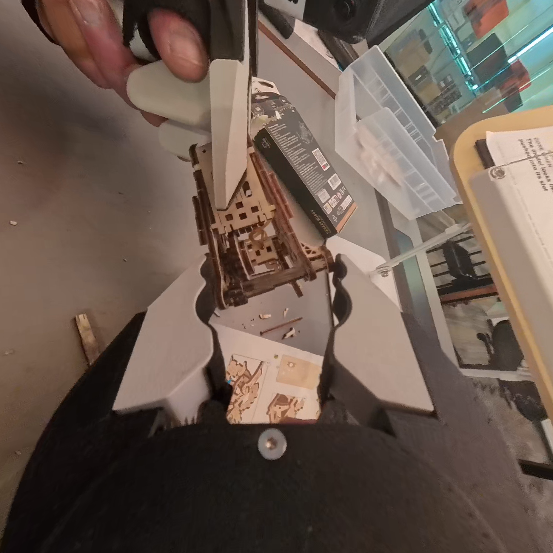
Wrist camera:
0.1 m: is the spot at 64,90 farther than that from the camera? Reply YES or NO.
Answer: YES
I'd like the distance from the camera to the spot at 75,126. In metres, please. Tell me briefly.
Answer: Estimated at 0.179 m.
Relative to the spot at 288,457, how far back does the spot at 454,51 sit in metres? Tell me briefly.
Answer: My estimate is 3.742 m.
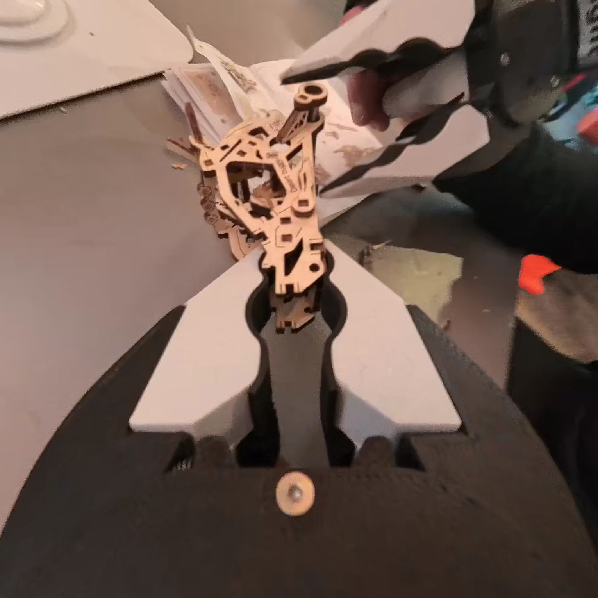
0.2 m: is the spot at 112,359 farther than that from the camera? Reply YES or NO.
Answer: NO
I'd like the distance from the camera to the spot at 481,380. In metres, please. Tell me briefly.
Answer: Estimated at 0.073 m.
